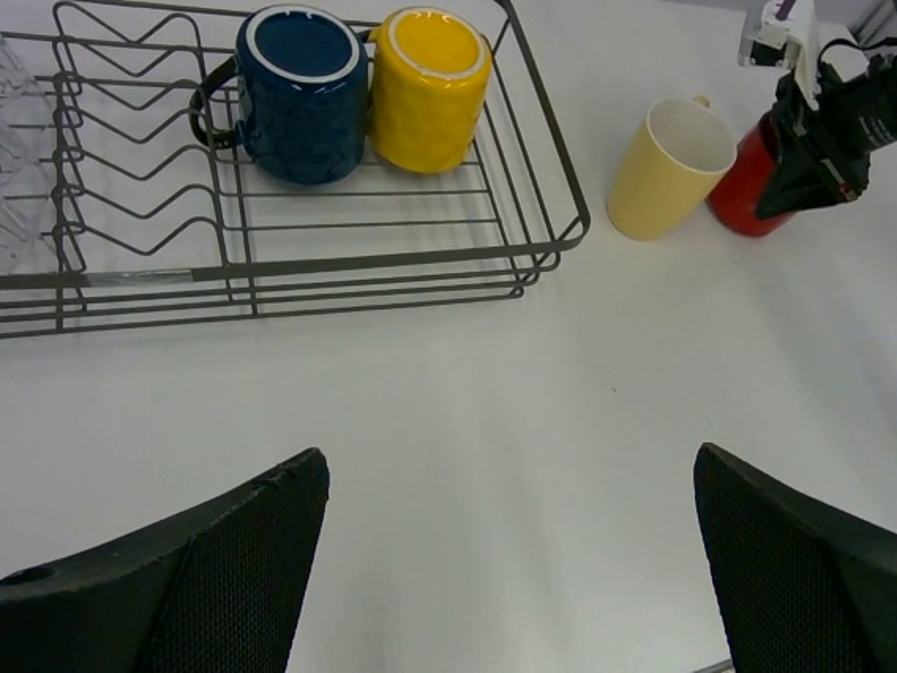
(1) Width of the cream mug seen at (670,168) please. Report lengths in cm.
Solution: 7.6
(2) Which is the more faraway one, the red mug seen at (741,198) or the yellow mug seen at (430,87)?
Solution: red mug
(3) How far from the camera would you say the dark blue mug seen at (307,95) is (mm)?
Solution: 390
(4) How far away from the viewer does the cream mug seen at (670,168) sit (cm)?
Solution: 47.3
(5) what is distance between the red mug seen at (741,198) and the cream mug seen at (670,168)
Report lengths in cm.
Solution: 13.1
